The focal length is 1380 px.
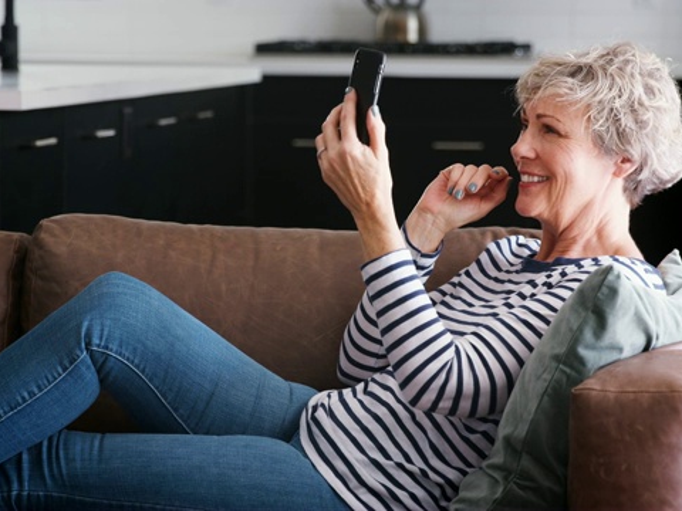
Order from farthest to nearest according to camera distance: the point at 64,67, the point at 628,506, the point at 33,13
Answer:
the point at 33,13
the point at 64,67
the point at 628,506

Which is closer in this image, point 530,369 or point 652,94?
point 530,369

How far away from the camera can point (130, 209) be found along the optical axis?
166 inches

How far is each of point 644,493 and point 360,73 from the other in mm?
749

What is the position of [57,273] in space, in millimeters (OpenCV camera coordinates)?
(-503, 32, 2446)

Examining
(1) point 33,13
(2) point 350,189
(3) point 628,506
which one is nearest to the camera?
(3) point 628,506

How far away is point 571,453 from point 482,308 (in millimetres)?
473

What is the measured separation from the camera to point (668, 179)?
6.96 ft

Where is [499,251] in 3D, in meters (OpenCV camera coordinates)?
(0.25, -0.01, 2.22)

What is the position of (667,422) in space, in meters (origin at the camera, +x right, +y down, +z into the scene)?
(0.37, 0.19, 1.58)

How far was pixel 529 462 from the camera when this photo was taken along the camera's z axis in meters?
1.73

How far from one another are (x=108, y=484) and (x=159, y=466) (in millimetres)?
76

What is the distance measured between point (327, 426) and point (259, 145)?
11.8ft

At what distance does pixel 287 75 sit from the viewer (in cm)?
543

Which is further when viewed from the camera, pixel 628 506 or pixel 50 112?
pixel 50 112

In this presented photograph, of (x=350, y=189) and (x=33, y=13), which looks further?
(x=33, y=13)

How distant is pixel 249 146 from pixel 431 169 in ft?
2.47

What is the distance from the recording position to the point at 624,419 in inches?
62.6

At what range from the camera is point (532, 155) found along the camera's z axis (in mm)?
2058

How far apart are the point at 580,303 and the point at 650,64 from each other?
20.6 inches

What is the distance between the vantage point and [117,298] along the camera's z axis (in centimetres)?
207

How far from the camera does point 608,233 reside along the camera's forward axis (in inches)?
82.4

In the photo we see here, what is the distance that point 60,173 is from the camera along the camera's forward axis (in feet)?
12.0
